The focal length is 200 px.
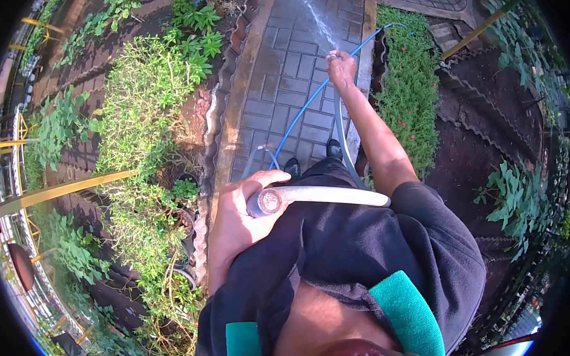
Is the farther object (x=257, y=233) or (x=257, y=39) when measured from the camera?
(x=257, y=39)

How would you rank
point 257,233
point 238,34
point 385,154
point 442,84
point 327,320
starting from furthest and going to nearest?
1. point 442,84
2. point 238,34
3. point 385,154
4. point 257,233
5. point 327,320

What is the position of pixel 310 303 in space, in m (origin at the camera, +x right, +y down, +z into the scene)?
(0.024, 0.119, 0.157)

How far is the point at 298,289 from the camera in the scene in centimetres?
17.1

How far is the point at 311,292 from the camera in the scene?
0.17 m

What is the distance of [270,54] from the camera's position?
1.17 m

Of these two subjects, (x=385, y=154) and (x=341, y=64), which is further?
(x=341, y=64)

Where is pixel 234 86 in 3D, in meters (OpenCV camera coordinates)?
(-0.348, -0.627, 1.218)

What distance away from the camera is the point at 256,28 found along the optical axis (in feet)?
3.69

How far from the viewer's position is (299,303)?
0.16 meters

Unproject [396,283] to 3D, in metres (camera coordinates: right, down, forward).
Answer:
(0.088, 0.084, 0.122)

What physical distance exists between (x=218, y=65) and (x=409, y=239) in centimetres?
140.2

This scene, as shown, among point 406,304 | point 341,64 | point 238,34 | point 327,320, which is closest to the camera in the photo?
point 406,304

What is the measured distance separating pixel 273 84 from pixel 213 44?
1.597ft

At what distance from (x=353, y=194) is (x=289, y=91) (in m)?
1.15

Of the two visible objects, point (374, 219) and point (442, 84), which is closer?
point (374, 219)

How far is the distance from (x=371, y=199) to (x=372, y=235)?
5.6 cm

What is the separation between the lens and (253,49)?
3.802ft

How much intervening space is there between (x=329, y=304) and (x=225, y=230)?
14.0cm

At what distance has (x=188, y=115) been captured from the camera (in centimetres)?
123.4

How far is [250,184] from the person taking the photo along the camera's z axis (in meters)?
0.22

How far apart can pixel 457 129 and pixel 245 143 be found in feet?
5.57

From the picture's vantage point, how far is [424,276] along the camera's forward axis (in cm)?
13.1
